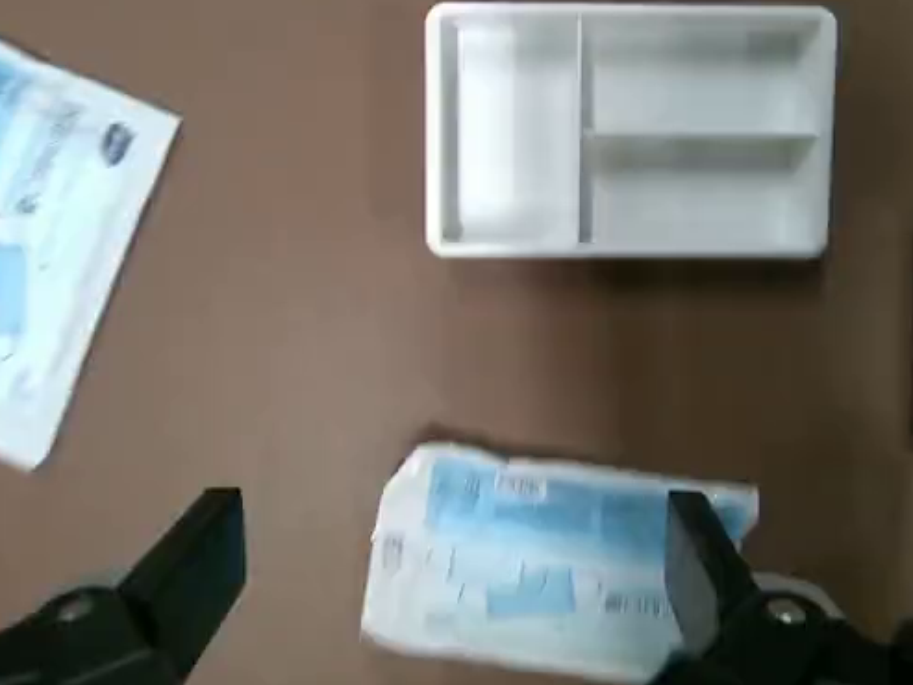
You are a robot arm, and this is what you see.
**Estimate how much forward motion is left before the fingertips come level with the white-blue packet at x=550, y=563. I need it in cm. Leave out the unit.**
28.8

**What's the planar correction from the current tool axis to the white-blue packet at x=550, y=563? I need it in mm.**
38 right / 179 down

